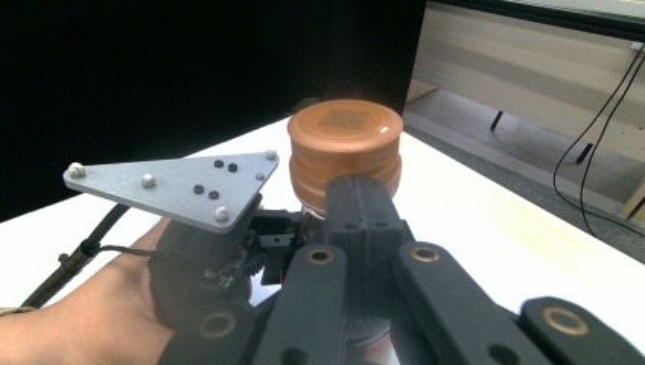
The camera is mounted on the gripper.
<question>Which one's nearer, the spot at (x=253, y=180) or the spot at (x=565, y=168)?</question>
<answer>spot at (x=253, y=180)</answer>
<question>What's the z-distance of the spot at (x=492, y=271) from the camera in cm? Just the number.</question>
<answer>34.1</answer>
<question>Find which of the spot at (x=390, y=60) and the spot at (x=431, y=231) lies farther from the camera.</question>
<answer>spot at (x=390, y=60)</answer>
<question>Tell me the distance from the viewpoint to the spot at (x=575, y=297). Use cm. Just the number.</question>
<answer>31.8</answer>
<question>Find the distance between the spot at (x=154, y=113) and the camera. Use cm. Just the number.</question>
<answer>109.3</answer>
